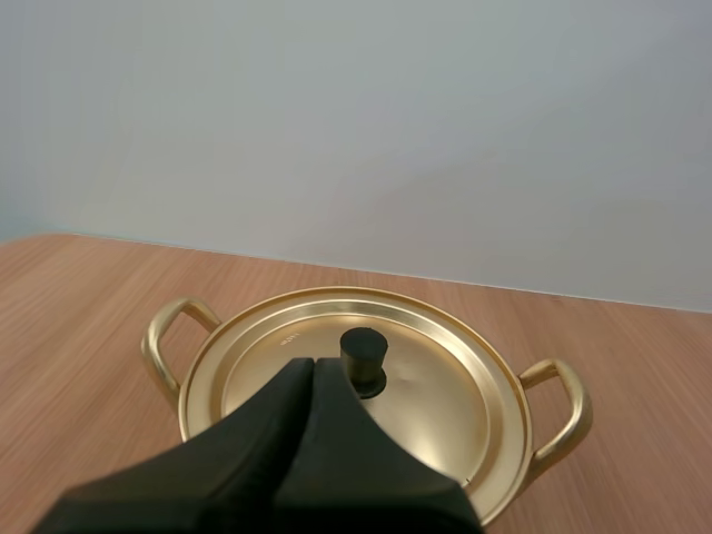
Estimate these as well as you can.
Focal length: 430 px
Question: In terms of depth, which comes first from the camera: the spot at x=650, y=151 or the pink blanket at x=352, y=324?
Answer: I'd need a view that shows the pink blanket, and this one doesn't.

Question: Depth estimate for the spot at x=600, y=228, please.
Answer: 407 mm

